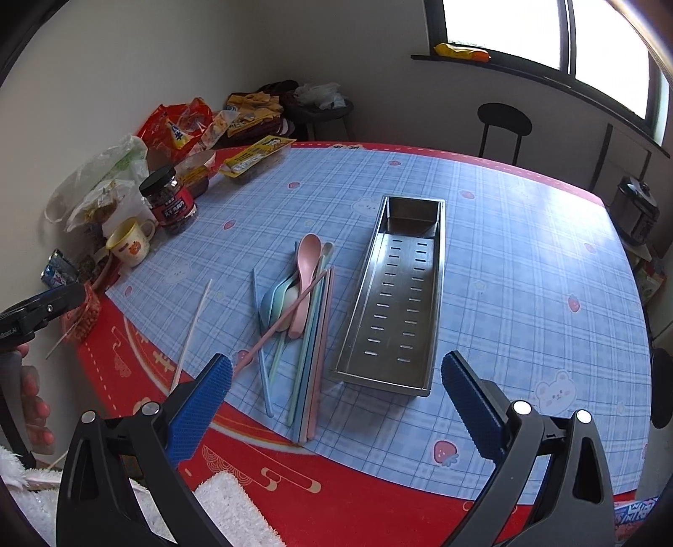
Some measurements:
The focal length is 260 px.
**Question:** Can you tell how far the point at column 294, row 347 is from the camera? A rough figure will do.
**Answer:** 12 in

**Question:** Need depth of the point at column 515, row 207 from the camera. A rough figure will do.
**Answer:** 15 in

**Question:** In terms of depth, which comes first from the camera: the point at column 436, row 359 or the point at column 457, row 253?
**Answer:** the point at column 436, row 359

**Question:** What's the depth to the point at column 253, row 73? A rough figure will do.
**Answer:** 38 in

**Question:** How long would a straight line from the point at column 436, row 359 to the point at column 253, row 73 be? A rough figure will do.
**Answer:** 57 in

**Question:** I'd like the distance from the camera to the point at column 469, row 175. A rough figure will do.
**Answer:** 18 in

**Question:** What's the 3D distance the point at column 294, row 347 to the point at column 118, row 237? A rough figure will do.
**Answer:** 21 in

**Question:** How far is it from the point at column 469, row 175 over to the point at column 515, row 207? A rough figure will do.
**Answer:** 5 in

